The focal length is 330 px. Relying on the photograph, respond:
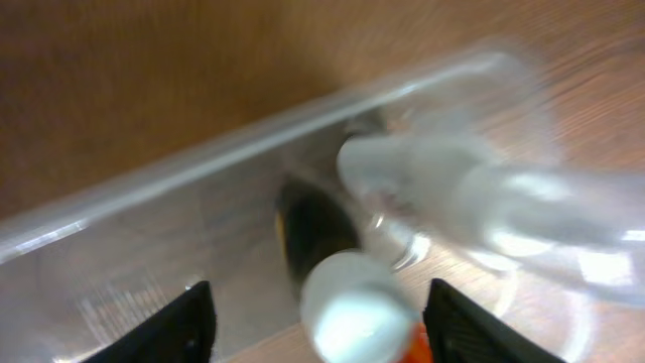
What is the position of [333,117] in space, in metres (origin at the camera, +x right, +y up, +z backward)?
(0.006, 0.040, -0.201)

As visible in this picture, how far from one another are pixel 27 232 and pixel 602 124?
0.38 metres

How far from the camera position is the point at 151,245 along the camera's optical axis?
18.7 centimetres

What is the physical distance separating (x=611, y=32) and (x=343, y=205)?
0.24 metres

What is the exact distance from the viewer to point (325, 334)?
81mm

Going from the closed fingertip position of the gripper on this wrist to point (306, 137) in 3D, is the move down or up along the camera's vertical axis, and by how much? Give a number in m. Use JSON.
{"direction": "up", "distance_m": 0.061}

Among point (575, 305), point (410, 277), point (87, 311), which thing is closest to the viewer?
point (87, 311)

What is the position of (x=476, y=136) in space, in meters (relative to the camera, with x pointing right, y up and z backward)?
(0.105, 0.031, -0.224)

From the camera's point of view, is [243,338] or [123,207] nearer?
[123,207]

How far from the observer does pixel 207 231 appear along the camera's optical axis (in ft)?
0.63

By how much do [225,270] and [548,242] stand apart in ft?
0.56

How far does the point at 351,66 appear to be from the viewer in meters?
0.20

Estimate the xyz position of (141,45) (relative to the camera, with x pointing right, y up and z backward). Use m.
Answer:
(-0.098, 0.073, -0.174)

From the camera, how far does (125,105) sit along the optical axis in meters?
0.18

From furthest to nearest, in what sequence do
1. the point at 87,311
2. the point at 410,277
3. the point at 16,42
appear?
the point at 410,277
the point at 87,311
the point at 16,42

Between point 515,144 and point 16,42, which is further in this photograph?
point 515,144

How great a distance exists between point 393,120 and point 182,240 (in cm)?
14.8

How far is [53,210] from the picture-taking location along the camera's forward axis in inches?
6.87

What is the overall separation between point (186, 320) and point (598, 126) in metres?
0.30

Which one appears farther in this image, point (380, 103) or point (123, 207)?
point (380, 103)

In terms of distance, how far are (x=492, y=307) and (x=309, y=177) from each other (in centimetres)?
17.1

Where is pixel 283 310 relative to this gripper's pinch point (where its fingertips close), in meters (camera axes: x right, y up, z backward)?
(-0.024, -0.048, -0.114)

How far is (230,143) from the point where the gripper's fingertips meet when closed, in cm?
12.2

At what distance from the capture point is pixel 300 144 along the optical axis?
199 mm

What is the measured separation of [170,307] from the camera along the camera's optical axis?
0.251ft

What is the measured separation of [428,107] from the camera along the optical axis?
8.42 inches

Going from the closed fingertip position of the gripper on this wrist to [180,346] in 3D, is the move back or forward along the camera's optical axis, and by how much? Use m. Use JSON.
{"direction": "back", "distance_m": 0.021}
